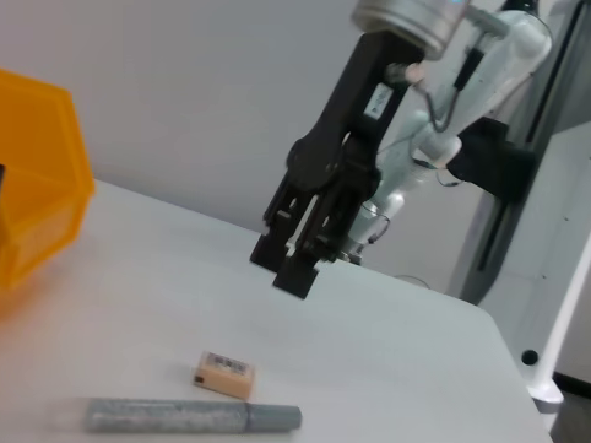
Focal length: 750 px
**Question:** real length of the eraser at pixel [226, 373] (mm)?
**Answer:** ~32 mm

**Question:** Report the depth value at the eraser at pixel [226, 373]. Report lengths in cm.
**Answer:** ~41.0 cm

